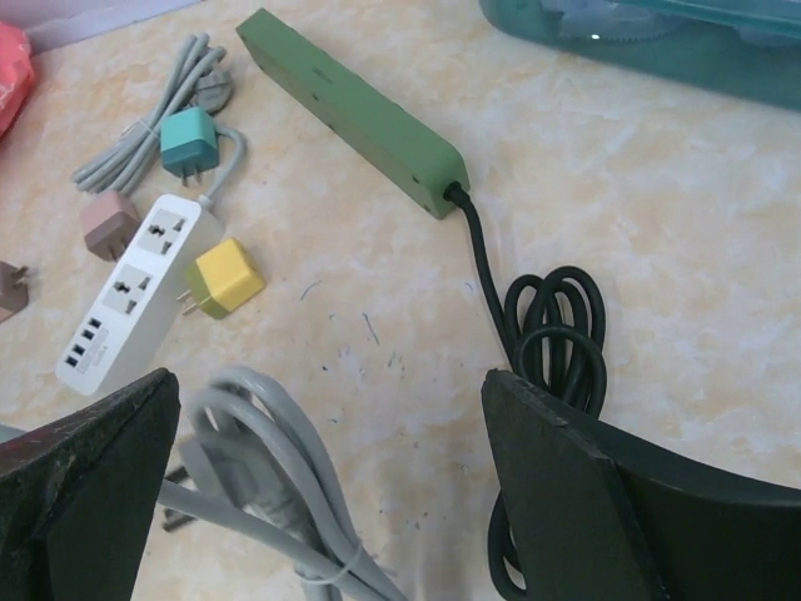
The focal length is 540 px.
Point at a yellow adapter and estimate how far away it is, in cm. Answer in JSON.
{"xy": [223, 277], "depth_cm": 36.9}
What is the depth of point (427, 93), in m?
0.403
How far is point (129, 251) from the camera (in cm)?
40.6
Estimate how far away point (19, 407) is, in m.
0.427
